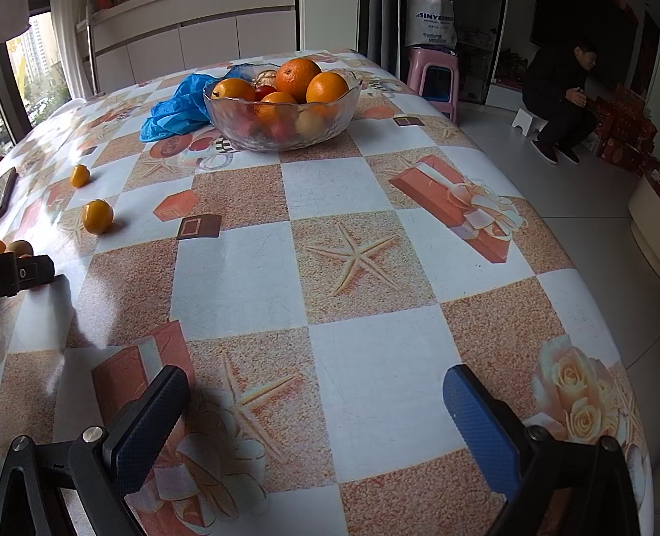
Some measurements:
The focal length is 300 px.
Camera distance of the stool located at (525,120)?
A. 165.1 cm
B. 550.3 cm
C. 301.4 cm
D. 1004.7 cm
A
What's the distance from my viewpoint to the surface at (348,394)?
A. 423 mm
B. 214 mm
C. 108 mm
C
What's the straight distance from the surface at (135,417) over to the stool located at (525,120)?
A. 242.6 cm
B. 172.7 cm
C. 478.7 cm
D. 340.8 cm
A
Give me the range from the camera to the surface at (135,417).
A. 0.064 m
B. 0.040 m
A
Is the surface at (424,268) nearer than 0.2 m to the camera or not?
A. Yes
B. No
A
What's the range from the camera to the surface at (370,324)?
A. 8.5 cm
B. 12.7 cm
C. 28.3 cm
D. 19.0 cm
B
